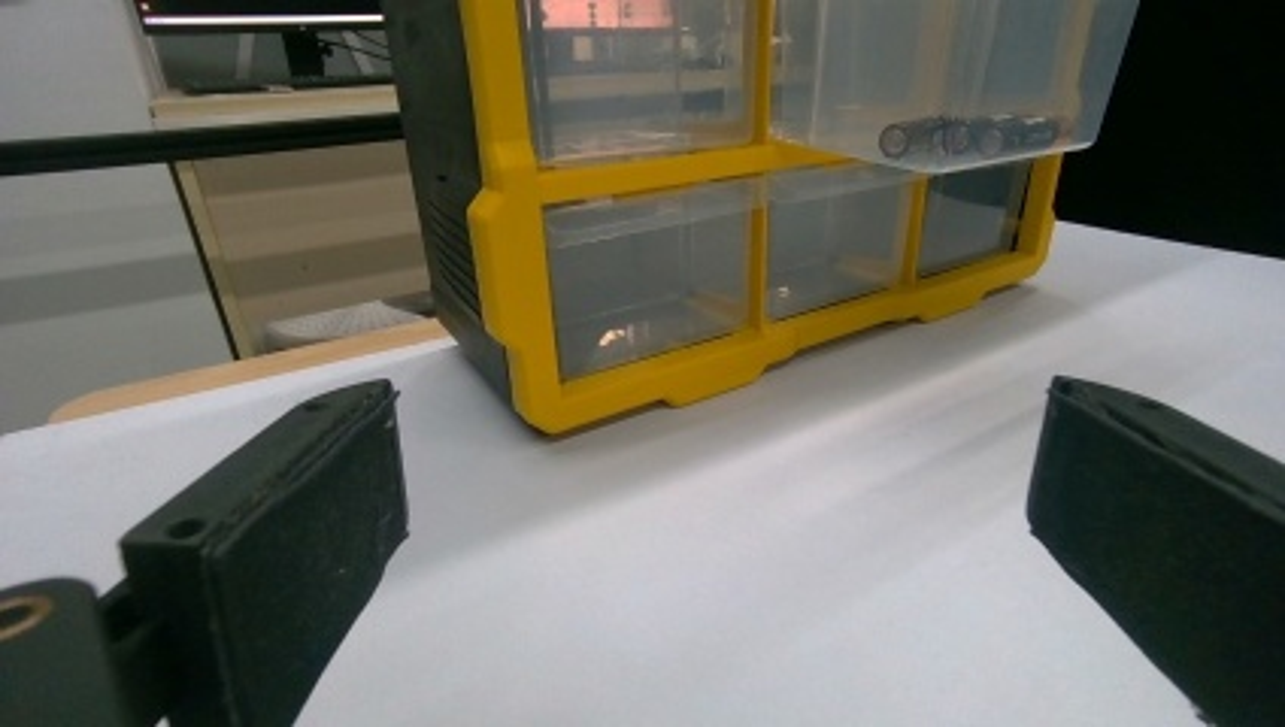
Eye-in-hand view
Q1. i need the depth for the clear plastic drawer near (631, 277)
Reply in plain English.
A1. 30.5 centimetres from the camera.

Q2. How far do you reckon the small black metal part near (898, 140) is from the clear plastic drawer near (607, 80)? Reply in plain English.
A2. It's about 11.7 centimetres.

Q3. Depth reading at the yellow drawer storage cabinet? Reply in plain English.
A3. Close to 28.0 centimetres.

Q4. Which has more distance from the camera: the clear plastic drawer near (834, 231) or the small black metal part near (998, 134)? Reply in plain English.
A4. The clear plastic drawer is the more distant one.

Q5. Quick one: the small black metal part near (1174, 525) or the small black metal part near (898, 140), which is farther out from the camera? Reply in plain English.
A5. It's the small black metal part near (898, 140).

